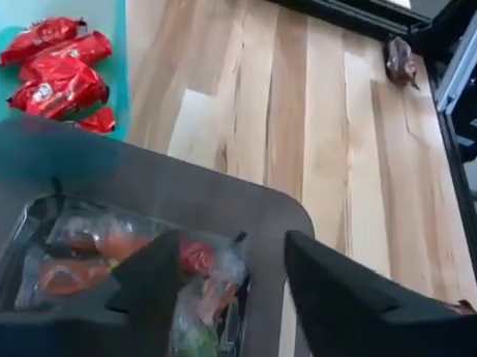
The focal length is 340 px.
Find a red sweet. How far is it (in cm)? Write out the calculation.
Location: (55, 30)
Edge pixels: (0, 56), (79, 19)
Size in pixels = √((79 − 0)² + (56 − 19)²) = 87 px
Real size ≈ 8.1 cm
Distance = focal length × real size / size in pixels = 340 × 8.1 / 87 = 31.7 cm
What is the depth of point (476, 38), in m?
0.412
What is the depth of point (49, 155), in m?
0.215
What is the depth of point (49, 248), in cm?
23.4
